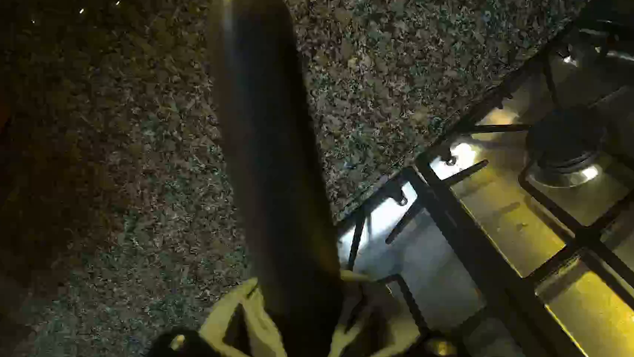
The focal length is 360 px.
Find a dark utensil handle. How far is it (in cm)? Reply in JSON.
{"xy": [272, 158], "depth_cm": 8.0}
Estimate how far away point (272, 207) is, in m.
0.083
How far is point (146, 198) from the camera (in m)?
0.529
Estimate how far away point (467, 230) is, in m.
0.357
